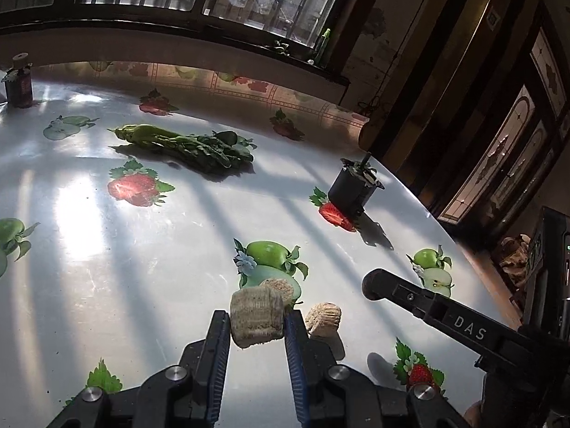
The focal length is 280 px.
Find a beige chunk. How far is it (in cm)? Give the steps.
Location: (257, 308)
Opposite edges: (230, 318), (283, 315)
Size in pixels = sqrt((283 - 230)**2 + (318 - 315)**2) = 53 px
Physical size ~ 2.1 cm
Distance from the camera = focal length * physical size / size in pixels = 280 * 2.1 / 53 = 11.1 cm
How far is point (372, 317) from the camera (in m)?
0.26
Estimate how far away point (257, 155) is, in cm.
42.5
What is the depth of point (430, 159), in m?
1.16
